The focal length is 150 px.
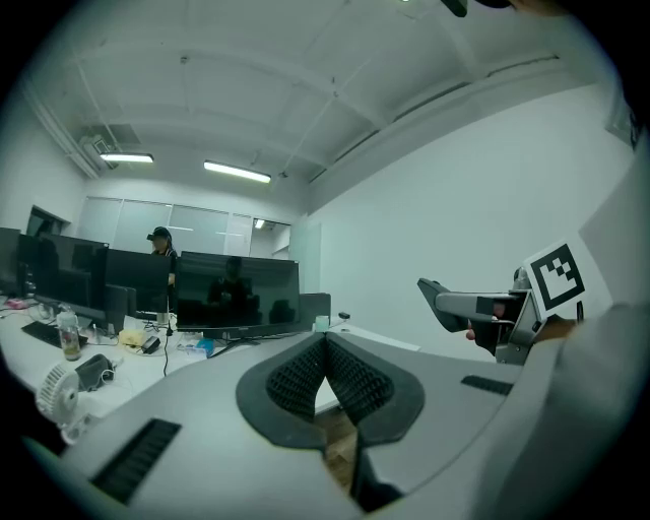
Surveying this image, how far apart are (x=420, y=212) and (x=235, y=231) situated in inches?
137.94

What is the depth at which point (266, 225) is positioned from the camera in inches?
155.69

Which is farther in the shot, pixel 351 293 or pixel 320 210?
pixel 320 210

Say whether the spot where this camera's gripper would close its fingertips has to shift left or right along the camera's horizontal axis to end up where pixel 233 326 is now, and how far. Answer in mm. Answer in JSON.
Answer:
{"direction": "left", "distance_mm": 489}

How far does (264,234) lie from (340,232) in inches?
90.70

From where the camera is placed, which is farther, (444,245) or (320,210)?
(320,210)

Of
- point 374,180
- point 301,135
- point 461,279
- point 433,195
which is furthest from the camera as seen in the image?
point 301,135

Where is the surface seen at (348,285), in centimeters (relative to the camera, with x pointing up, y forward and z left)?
(-40.9, 232.5, -36.1)

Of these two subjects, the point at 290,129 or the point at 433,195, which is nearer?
the point at 433,195

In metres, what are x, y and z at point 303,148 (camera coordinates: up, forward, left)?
(2.421, 2.904, 0.486)

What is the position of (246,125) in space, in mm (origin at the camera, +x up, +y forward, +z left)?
(2531, 2145, 1490)

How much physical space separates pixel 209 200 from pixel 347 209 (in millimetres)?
2991

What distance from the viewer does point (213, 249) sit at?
2876 millimetres

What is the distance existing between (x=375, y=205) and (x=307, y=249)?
5.932 ft

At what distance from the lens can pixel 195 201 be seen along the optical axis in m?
2.623

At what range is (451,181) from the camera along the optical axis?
1234 mm

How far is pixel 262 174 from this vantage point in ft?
8.607

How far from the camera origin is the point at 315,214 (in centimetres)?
344.5

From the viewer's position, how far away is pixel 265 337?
886 mm

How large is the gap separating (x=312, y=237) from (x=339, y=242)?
0.955 metres

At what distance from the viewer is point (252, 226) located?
3361mm

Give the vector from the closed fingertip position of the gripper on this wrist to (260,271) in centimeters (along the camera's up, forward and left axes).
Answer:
(-1.5, 71.2, 37.3)

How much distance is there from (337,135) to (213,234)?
3.338 metres

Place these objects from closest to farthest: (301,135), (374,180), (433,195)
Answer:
1. (433,195)
2. (374,180)
3. (301,135)

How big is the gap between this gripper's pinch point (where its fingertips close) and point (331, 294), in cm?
259.0

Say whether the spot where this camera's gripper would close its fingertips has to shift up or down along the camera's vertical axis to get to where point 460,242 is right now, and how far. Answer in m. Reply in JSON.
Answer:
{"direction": "up", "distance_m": 0.216}

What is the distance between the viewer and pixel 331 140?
2775 millimetres
